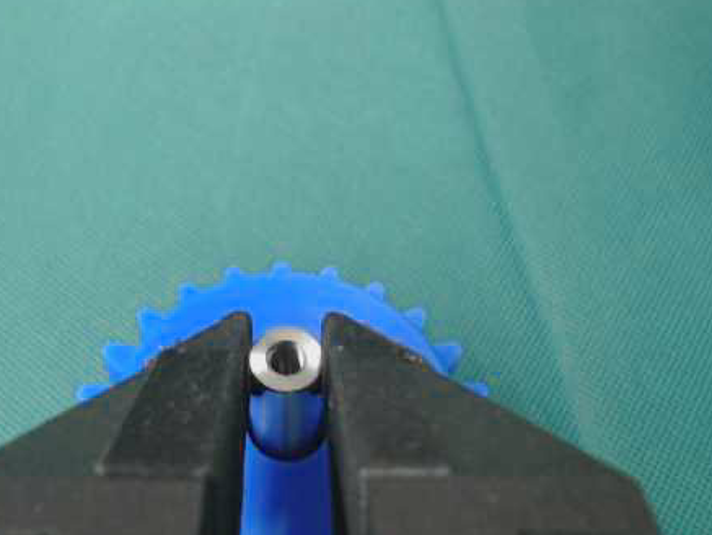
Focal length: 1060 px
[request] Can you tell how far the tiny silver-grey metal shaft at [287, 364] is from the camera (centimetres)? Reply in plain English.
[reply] About 14.7cm from the camera.
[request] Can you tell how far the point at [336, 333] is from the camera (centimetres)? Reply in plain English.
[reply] About 13.9cm from the camera.
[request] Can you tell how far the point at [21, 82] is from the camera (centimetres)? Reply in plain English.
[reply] About 26.1cm from the camera.
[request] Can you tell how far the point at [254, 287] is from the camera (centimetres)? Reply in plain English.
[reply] About 19.0cm from the camera.
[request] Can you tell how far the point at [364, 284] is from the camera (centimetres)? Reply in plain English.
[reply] About 24.1cm from the camera.
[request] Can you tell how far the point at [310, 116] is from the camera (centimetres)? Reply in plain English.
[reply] About 26.4cm from the camera.
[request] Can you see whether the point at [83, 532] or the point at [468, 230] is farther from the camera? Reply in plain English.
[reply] the point at [468, 230]
